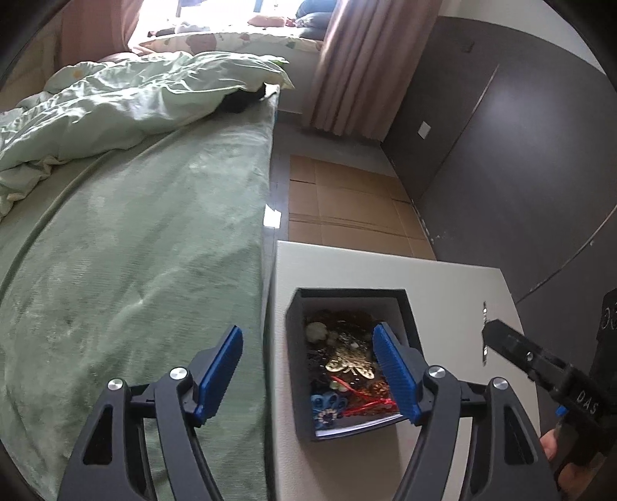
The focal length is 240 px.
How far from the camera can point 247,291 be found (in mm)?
244

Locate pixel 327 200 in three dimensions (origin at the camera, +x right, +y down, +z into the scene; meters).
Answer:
(0.087, -0.290, 1.054)

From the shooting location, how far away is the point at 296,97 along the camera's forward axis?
126.6cm

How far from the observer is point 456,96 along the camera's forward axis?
0.78 meters

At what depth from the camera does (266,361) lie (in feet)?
0.75

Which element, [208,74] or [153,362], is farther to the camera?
[208,74]

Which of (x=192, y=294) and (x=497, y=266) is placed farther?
(x=497, y=266)

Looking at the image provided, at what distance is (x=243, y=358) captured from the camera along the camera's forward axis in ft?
0.67

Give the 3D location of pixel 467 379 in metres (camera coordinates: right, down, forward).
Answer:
(0.206, 0.149, 0.230)

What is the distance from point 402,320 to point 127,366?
256mm

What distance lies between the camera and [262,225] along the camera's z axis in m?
0.31

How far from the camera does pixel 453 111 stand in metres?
0.82

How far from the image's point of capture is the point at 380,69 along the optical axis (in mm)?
1015

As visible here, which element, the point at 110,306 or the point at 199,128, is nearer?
the point at 110,306

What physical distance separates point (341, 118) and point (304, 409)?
1.55 metres

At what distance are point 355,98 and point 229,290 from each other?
4.831ft

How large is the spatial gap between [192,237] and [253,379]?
0.17 metres
